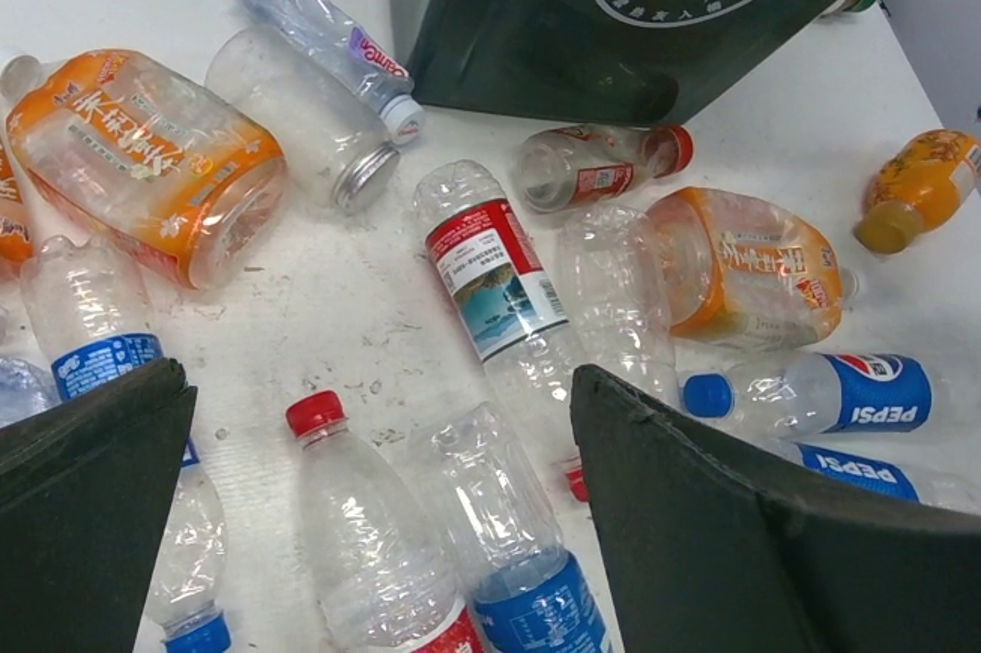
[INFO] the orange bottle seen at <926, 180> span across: 6.7 centimetres.
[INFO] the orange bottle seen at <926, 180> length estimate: 12.6 centimetres.
